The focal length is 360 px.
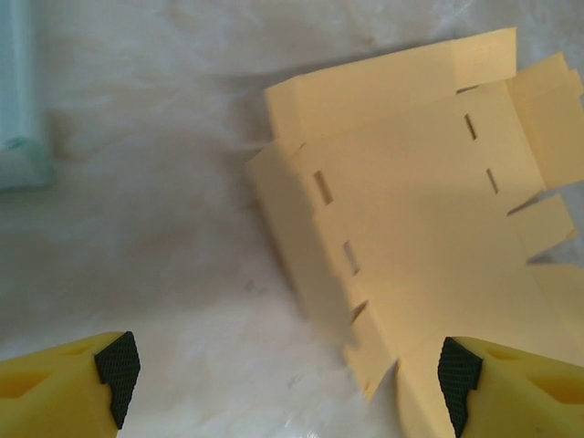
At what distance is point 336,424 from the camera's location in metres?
0.195

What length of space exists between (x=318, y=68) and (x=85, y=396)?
0.220m

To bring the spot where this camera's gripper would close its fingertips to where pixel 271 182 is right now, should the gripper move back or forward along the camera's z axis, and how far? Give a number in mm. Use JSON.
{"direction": "forward", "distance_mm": 79}

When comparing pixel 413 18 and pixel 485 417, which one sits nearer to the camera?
pixel 485 417

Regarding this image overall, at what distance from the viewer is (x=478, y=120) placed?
0.921 feet

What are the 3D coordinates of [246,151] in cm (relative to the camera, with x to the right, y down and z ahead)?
(-2.2, -4.0, 20.5)

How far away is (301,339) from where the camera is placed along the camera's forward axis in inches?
7.73

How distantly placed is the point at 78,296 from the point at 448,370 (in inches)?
6.02

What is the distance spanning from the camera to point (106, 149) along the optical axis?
0.177m

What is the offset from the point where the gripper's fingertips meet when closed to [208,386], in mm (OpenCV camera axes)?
(-39, 46, 81)

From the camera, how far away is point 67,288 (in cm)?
16.0

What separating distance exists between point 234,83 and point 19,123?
115mm

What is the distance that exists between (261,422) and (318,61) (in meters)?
0.217

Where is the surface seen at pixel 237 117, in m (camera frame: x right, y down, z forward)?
(-0.028, -0.060, 0.207)

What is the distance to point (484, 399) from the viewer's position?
2.95 inches

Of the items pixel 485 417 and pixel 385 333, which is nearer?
pixel 485 417

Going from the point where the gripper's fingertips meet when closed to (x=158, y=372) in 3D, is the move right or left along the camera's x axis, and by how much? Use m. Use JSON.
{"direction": "left", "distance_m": 0.061}

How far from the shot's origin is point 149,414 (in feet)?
0.534

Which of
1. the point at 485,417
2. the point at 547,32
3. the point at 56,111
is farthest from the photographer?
the point at 547,32

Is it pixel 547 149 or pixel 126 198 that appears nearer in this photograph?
pixel 126 198

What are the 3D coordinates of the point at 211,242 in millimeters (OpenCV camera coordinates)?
(-39, 11, 188)

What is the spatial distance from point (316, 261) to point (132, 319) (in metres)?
0.090

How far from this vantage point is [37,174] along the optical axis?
0.493 feet

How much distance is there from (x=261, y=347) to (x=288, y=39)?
18.8 cm

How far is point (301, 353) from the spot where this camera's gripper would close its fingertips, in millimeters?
108

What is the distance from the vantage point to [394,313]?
0.221m

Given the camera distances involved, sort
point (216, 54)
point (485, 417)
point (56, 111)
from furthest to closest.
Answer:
point (216, 54), point (56, 111), point (485, 417)
